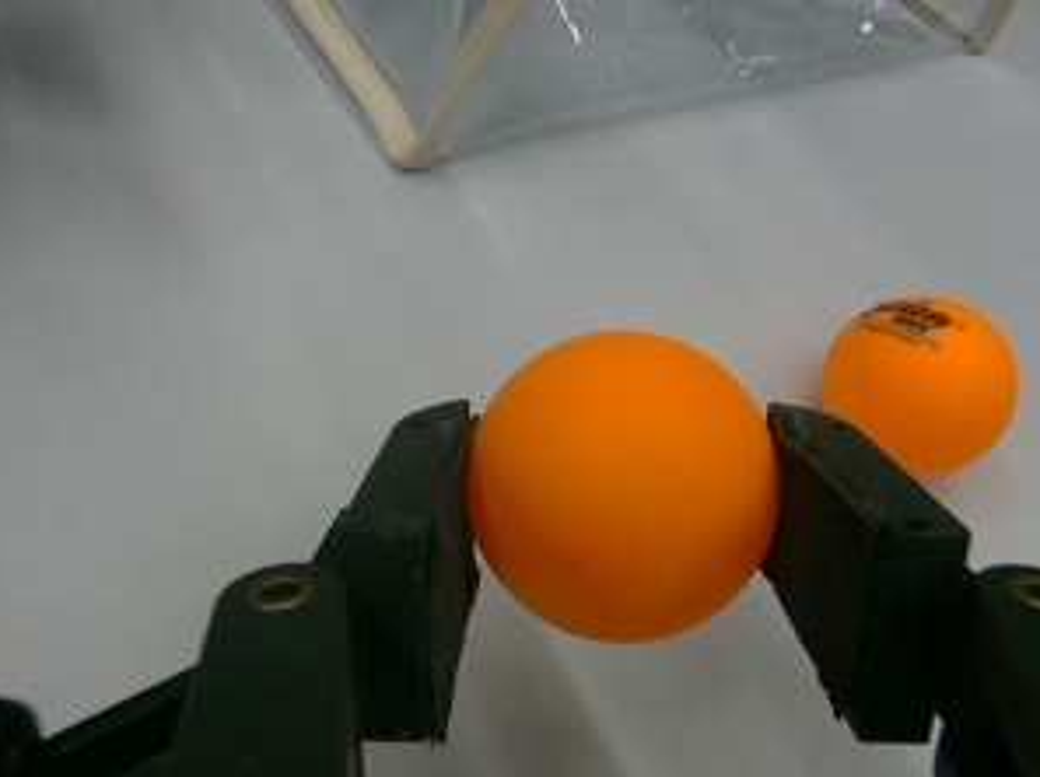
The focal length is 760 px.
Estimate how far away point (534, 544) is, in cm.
7.4
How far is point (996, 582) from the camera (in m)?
0.064
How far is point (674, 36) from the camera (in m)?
0.273
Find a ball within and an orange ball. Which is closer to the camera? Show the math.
Ball within: pixel (919, 362), depth: about 15.1 cm
Orange ball: pixel (621, 477), depth: about 7.1 cm
Comparison: 7.1 < 15.1
Answer: orange ball
